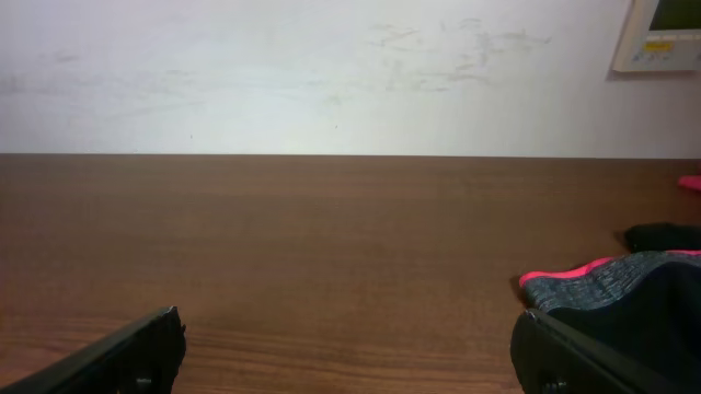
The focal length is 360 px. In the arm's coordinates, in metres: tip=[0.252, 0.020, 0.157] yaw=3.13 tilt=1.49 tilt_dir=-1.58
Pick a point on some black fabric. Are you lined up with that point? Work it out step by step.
Black fabric: pixel (661, 236)
Going straight down, the gripper lands: below the image
Error right in the image ≈ 0.325 m
Error up in the image ≈ 0.239 m
Image right, in the arm's axes = (cos(yaw), sin(yaw)) = (cos(3.13), sin(3.13)) = (-1.000, 0.012)
Image up, in the arm's axes = (-sin(yaw), cos(yaw)) = (-0.012, -1.000)
Move = error right · image right + error up · image up = 0.325 · (-1.000, 0.012) + 0.239 · (-0.012, -1.000) = (-0.328, -0.235) m
Target = tip + move = (0.252, 0.020) + (-0.328, -0.235) = (-0.076, -0.215) m
Length of the move = √((-0.328)² + (-0.235)²) = 0.403 m
Lined up (within 0.02 m)? 0.403 ≥ 0.02, so no
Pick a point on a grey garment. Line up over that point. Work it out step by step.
Grey garment: pixel (589, 291)
Going straight down, the gripper lands: below the image
Error right in the image ≈ 0.211 m
Error up in the image ≈ 0.168 m
Image right, in the arm's axes = (cos(yaw), sin(yaw)) = (cos(3.13), sin(3.13)) = (-1.000, 0.012)
Image up, in the arm's axes = (-sin(yaw), cos(yaw)) = (-0.012, -1.000)
Move = error right · image right + error up · image up = 0.211 · (-1.000, 0.012) + 0.168 · (-0.012, -1.000) = (-0.213, -0.165) m
Target = tip + move = (0.252, 0.020) + (-0.213, -0.165) = (0.039, -0.145) m
Length of the move = √((-0.213)² + (-0.165)²) = 0.269 m
Lined up before the move (within 0.02 m)? 0.269 ≥ 0.02, so no
